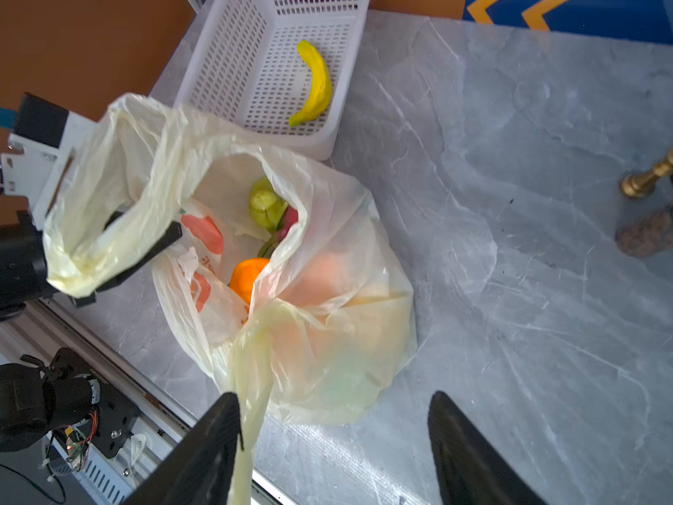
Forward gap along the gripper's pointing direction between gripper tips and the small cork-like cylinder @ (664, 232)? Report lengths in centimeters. In the gripper's forward direction, the gap from the tips to the small cork-like cylinder @ (664, 232) measures 19.6 cm.
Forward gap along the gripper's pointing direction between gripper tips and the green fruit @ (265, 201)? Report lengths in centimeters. In the gripper's forward direction, the gap from the tips to the green fruit @ (265, 201) measures 30.3 cm.
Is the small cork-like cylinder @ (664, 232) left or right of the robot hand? To reach the small cork-like cylinder @ (664, 232), the hand has to go right.
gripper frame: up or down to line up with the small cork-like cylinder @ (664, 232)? In the gripper's frame, pointing straight at the small cork-like cylinder @ (664, 232) requires the gripper to move down.
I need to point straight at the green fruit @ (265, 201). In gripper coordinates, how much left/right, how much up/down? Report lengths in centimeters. Aligning the claw with the green fruit @ (265, 201) in the gripper's own frame takes 9.6 cm to the left and 3.2 cm down.
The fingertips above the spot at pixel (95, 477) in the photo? Yes.
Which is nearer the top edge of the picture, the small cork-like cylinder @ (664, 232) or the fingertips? The small cork-like cylinder @ (664, 232) is closer to the top edge than the fingertips.
